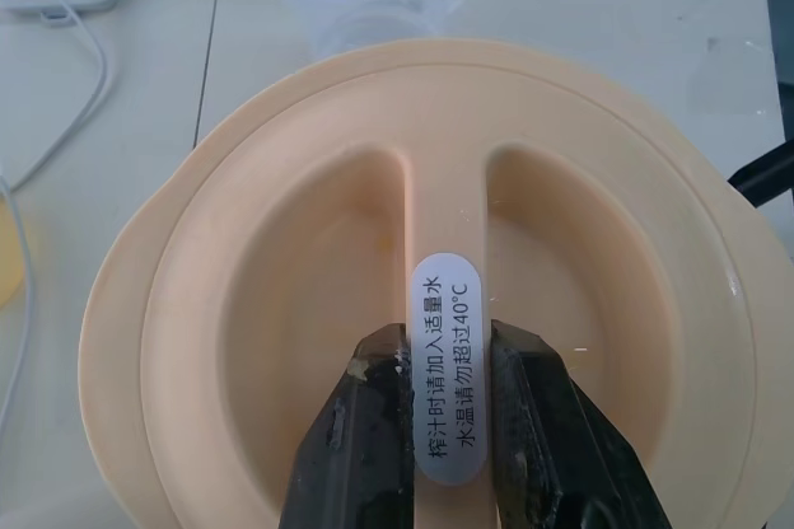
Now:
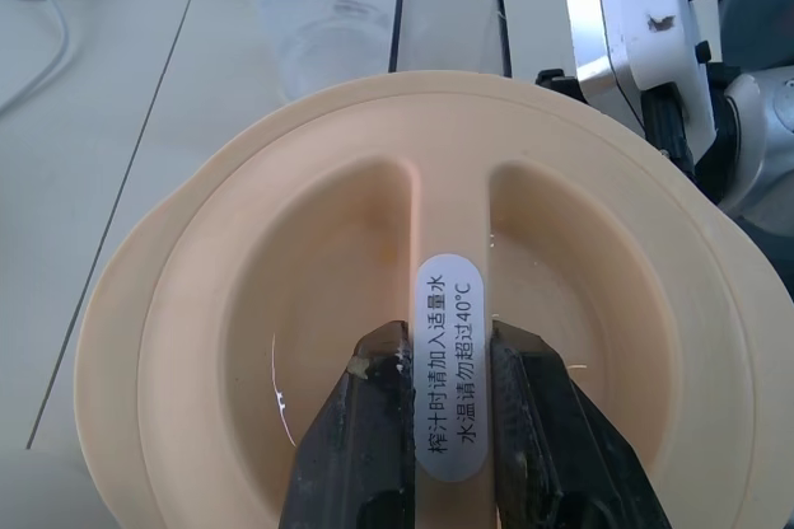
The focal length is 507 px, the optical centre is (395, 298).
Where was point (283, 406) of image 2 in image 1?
hidden
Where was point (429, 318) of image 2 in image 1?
moved
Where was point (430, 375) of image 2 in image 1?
moved
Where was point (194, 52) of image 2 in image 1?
[231, 60]
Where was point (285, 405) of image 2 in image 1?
hidden
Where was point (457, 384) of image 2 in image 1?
moved
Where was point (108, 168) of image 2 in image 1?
hidden
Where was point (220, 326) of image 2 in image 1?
moved
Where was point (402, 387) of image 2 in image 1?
on the gripper
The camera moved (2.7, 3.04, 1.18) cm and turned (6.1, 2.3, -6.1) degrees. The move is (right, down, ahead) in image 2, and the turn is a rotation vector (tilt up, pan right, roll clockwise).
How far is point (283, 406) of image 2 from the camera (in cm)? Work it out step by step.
Same point in image 1: hidden, so can't triangulate
Depth by eye: about 10.9 cm
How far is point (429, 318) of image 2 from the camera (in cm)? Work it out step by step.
Same point in image 1: it moved, so can't triangulate
Depth by eye: about 9.2 cm
